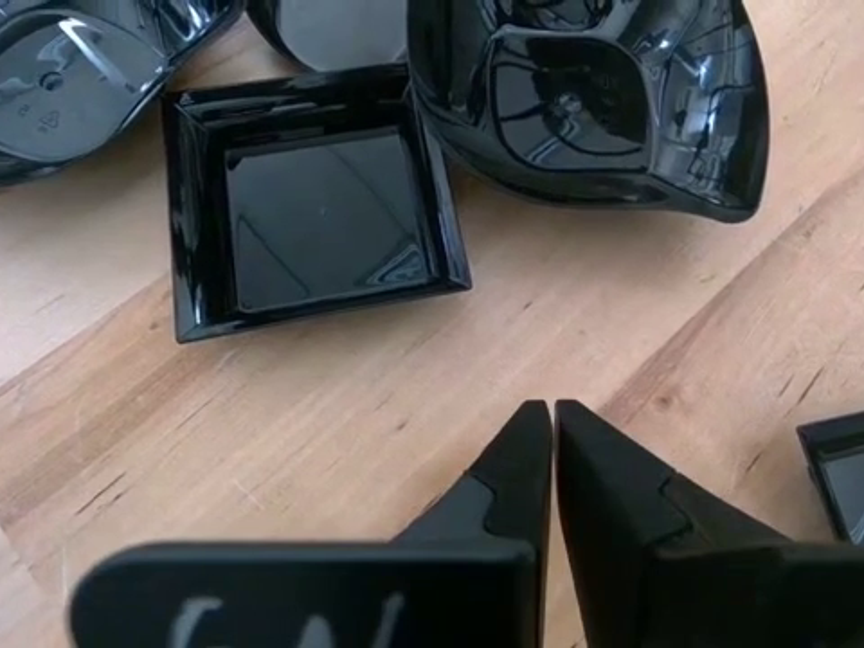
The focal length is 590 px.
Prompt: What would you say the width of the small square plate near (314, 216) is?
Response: 6.3cm

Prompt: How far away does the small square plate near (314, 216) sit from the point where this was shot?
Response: 14.4cm

